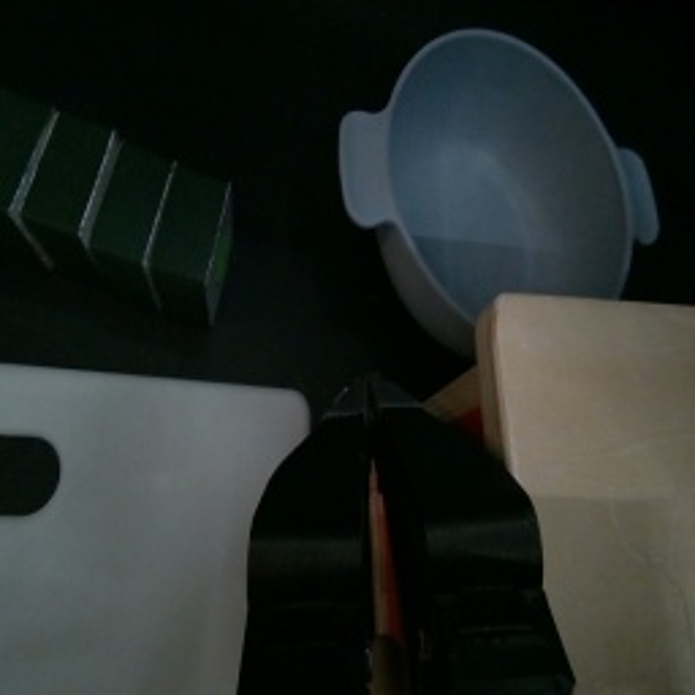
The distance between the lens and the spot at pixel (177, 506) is 0.176 m.
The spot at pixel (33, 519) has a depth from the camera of 0.161 m.
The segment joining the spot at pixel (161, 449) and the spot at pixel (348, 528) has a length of 0.133 m.
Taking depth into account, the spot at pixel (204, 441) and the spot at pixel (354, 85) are 0.179 m apart.
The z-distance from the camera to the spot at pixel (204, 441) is 0.185 m.
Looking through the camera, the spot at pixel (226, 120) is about 0.228 m away.
